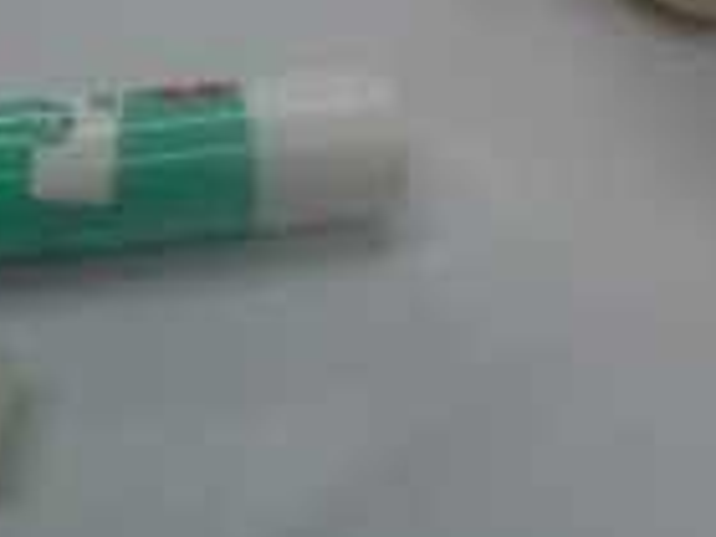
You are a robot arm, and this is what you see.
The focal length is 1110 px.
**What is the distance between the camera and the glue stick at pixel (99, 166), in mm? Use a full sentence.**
From the viewpoint of this photo, the glue stick at pixel (99, 166) is 168 mm away.

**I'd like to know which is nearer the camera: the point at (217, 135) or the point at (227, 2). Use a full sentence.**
Of the two, the point at (217, 135) and the point at (227, 2), the one nearest the camera is the point at (217, 135).

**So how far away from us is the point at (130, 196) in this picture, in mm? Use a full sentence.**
The distance between the lens and the point at (130, 196) is 170 mm.

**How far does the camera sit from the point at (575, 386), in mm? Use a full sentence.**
In this image, the depth of the point at (575, 386) is roughly 183 mm.

